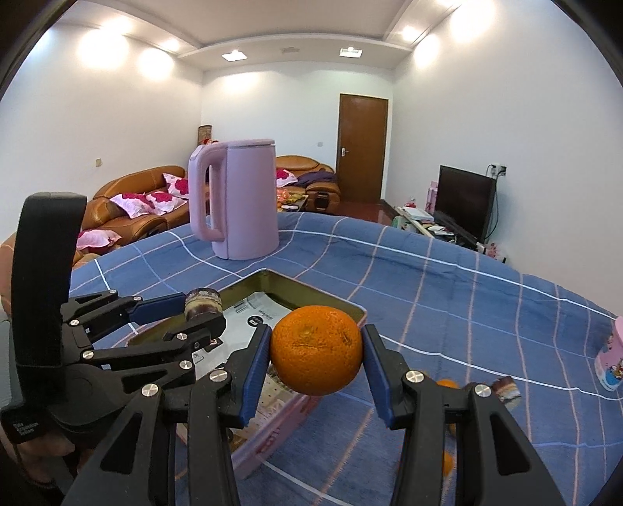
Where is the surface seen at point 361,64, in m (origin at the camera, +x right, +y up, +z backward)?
(0.864, 3.652, -3.077)

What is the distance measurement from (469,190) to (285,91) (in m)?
3.603

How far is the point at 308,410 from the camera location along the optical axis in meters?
0.172

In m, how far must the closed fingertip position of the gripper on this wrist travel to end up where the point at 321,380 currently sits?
0.037

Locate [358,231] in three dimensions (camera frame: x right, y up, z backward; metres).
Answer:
(0.080, 0.066, -0.428)

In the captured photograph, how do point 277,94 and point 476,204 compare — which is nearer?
point 476,204

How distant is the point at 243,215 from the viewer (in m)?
0.393

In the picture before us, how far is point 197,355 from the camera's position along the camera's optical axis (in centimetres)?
21.7

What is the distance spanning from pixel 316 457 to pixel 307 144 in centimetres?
432.7

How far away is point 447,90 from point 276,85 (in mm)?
2995

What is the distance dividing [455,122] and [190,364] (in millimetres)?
2494

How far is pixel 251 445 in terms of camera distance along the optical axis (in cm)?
11.4

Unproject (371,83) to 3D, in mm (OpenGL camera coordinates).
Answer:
(1026, 3296, -3247)

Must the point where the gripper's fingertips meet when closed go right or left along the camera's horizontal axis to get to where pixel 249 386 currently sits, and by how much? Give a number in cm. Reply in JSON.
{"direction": "left", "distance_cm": 2.3}

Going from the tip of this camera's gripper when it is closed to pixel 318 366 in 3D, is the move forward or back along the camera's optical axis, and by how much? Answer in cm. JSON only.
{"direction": "back", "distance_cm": 3.5}

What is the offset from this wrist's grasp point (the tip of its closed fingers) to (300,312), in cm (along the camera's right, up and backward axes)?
(-0.8, 1.5, 1.5)

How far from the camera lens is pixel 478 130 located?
132.0 centimetres

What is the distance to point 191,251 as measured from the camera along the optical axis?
43.3cm

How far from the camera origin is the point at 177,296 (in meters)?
0.175

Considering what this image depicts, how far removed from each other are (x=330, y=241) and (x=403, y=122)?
3.588 metres

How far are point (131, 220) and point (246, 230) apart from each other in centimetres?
192.7

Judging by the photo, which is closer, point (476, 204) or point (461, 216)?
point (476, 204)

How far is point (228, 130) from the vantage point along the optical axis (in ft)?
11.966

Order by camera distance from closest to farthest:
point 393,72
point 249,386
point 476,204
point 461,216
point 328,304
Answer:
point 249,386 < point 328,304 < point 476,204 < point 461,216 < point 393,72

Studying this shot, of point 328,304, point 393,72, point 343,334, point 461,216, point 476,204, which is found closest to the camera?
point 343,334

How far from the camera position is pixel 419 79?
218.0 cm

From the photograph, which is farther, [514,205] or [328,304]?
[514,205]
